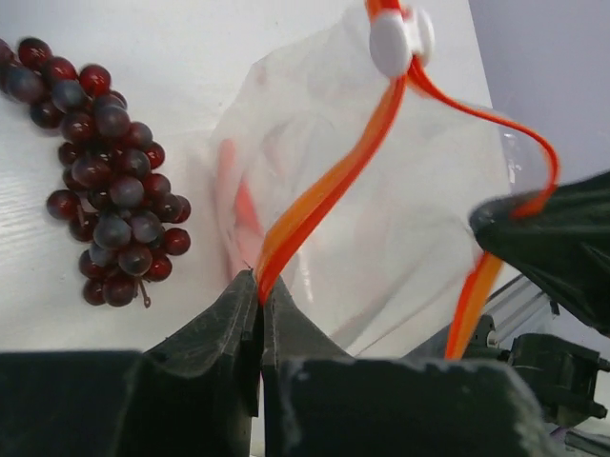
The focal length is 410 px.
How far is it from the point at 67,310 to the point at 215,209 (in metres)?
0.135

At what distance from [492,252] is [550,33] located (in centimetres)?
60.4

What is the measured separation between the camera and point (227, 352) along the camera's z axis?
0.074 metres

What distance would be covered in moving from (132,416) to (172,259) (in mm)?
298

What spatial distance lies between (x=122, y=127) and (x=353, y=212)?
0.911 feet

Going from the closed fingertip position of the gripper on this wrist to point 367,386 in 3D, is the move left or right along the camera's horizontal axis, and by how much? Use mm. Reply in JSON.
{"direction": "right", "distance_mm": 20}

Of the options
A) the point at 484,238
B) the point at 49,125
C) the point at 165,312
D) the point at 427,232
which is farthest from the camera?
the point at 427,232

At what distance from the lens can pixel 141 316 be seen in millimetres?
296

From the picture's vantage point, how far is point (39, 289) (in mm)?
257

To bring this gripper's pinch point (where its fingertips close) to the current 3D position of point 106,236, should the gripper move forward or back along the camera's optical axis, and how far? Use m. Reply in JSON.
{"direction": "forward", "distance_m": 0.081}

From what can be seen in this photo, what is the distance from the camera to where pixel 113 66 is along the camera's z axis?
11.92 inches

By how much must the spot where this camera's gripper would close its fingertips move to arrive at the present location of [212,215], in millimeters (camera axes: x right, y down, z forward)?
(-63, -29, 192)

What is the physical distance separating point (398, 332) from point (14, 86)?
42.5 centimetres

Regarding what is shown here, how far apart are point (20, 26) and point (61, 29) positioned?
0.083ft

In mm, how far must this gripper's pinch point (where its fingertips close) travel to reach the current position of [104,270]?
160

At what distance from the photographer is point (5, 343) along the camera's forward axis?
0.797 feet

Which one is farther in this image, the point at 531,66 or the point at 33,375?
the point at 531,66

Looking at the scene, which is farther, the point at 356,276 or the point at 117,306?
the point at 356,276

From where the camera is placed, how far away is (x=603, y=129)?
60.6 centimetres

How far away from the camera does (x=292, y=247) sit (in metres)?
0.138

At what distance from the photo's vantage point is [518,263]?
17.0cm

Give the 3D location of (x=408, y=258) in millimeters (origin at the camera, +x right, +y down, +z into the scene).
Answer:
(121, 35, 496)

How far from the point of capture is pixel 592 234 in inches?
6.18

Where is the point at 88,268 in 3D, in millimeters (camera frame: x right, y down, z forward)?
(-140, 26, 257)

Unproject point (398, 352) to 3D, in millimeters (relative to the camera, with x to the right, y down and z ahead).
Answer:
(106, 141, 476)

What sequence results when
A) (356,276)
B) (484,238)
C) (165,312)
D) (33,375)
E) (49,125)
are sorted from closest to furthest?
(33,375) < (484,238) < (49,125) < (165,312) < (356,276)
